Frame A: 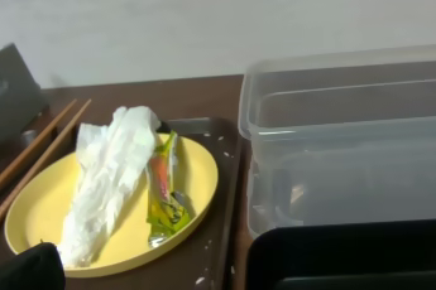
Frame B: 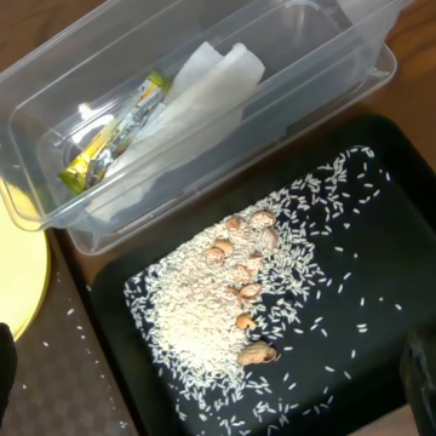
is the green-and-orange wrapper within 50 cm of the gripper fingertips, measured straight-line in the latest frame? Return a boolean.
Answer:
true
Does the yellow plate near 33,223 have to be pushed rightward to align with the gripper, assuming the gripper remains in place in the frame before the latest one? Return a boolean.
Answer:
true
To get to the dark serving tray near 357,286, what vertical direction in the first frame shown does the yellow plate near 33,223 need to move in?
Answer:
down
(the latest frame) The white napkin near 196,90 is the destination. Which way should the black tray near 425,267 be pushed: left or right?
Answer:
left
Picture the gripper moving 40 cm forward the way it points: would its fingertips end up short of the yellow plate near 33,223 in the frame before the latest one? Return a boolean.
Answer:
false
